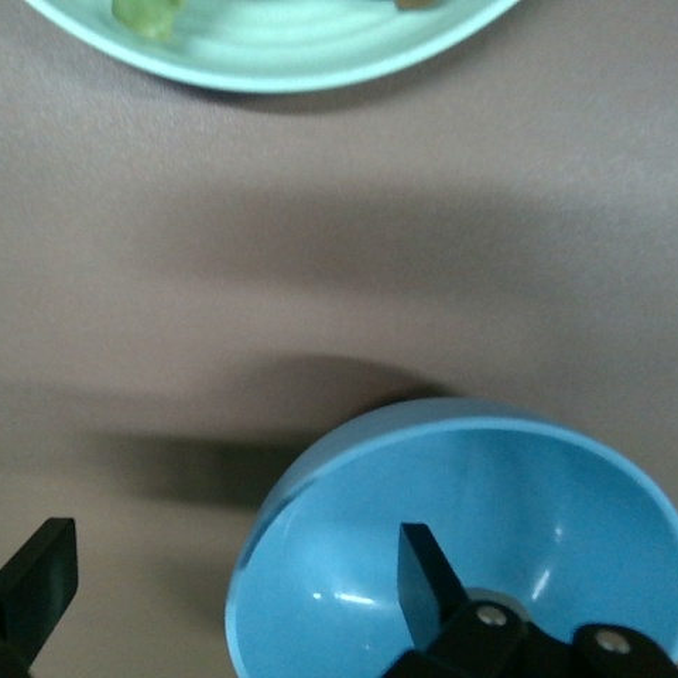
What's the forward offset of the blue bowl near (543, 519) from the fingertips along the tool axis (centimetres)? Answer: ~2.9 cm
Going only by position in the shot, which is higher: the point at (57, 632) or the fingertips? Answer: the fingertips
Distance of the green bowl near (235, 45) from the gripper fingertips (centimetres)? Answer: ~14.6 cm
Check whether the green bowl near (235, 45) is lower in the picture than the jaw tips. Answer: no
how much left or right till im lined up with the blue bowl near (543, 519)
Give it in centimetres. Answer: right 10.6 cm
